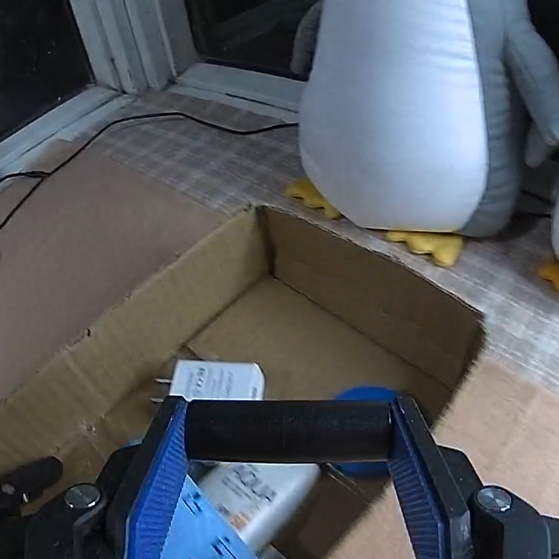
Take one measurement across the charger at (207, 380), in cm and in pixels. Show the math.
True size ≈ 5.4 cm
Endpoints: (169, 379), (265, 383)
Apparent size = √((265 - 169)² + (383 - 379)²) = 96 px
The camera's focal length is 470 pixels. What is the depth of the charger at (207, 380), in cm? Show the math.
Depth = focal length · true size / apparent size = 470 · 5.4 / 96 = 26.4 cm
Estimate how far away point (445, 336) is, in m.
0.240
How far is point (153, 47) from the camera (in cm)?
55.2
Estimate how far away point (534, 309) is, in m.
0.290
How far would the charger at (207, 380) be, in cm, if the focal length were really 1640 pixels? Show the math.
Depth = focal length · true size / apparent size = 1640 · 5.4 / 96 = 92.2 cm
